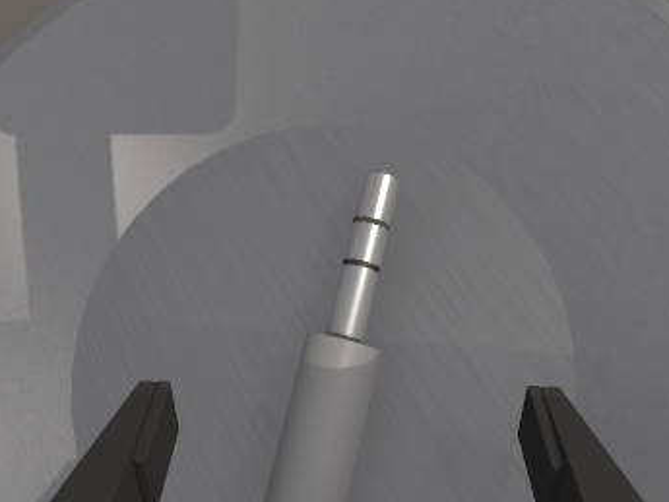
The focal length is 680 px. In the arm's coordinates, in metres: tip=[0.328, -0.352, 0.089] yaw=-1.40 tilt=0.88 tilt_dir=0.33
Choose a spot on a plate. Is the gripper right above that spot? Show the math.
Plate: pixel (503, 272)
Where the gripper would land, going straight down: (351, 407)
Error right in the image ≈ 0.024 m
Error up in the image ≈ 0.023 m
Image right, in the arm's axes = (cos(yaw), sin(yaw)) = (cos(-1.40), sin(-1.40)) = (0.170, -0.985)
Image up, in the arm's axes = (-sin(yaw), cos(yaw)) = (0.985, 0.170)
Move = error right × image right + error up × image up = 0.024 × (0.170, -0.985) + 0.023 × (0.985, 0.170) = (0.027, -0.020) m
Goal = tip + move = (0.328, -0.352) + (0.027, -0.020) = (0.355, -0.372) m
Length of the move = √(0.027² + (-0.020)²) = 0.034 m
Lined up (within 0.02 m)? 0.034 ≥ 0.02, so no
